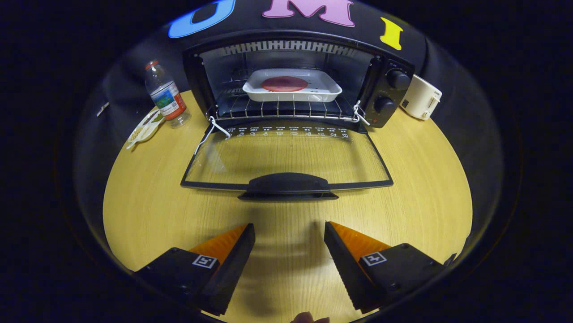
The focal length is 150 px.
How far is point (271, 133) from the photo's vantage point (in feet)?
0.81

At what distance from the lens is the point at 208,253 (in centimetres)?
7.8

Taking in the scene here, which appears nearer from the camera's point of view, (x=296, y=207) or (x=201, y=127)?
(x=296, y=207)

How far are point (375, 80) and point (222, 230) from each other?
0.33m

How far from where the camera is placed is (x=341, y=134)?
0.822ft

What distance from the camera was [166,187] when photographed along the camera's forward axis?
0.584 ft

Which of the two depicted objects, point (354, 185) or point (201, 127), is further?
point (201, 127)

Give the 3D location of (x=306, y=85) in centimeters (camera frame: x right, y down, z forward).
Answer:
(2.9, -16.8, 22.2)

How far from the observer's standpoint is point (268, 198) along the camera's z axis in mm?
176

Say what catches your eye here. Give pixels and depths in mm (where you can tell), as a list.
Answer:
- wire rack [277,110]
- plastic bottle [165,96]
- white mug [421,98]
- toaster oven [295,80]: 230 mm
- handle [287,185]: 159 mm
- white tray [327,92]

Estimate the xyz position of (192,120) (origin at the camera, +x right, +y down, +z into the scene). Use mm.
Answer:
(-231, -127, 273)

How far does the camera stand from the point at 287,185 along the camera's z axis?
15.9 cm

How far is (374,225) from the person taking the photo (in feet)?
0.56

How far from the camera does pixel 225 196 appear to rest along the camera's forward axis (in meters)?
0.18

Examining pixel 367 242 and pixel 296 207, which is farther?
pixel 296 207

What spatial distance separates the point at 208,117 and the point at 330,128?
0.712 ft

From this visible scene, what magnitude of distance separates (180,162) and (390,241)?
1.234ft

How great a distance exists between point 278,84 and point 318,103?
82mm
